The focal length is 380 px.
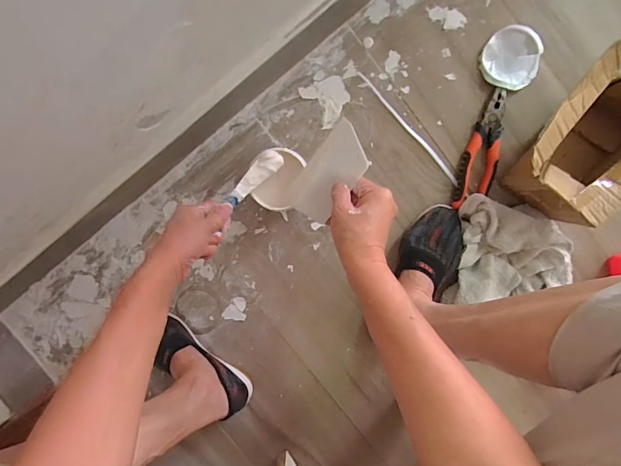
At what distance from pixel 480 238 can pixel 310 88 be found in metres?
0.357

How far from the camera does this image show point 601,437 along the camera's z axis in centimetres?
27.3

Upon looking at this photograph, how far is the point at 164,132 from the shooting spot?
521 millimetres

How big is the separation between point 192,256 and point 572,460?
38.6cm

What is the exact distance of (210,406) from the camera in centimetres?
58.0

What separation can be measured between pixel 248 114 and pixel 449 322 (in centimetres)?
43.1

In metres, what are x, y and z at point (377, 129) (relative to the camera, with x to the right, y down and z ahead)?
(0.106, -0.165, 0.602)

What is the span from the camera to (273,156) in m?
0.496

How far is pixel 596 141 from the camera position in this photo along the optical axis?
0.573 metres

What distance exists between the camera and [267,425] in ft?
2.289

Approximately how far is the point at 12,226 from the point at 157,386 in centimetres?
37.3

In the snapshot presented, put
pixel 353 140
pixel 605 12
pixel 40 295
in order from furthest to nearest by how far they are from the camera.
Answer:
pixel 40 295, pixel 605 12, pixel 353 140

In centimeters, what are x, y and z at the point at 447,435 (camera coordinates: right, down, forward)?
(10.9, 16.1, 30.1)

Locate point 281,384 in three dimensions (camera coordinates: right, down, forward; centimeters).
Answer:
(-5.3, 27.3, 68.5)

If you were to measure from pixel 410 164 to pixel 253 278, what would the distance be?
1.068 feet

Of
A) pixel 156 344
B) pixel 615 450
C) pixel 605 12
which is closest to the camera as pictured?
pixel 615 450

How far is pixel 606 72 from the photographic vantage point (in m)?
0.464

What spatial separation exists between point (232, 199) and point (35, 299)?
1.555ft

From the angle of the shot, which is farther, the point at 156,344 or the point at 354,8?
the point at 354,8

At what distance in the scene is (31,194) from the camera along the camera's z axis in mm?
455

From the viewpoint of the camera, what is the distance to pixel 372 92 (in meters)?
0.598

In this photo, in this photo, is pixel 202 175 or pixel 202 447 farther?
pixel 202 447

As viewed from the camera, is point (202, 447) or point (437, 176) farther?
point (202, 447)
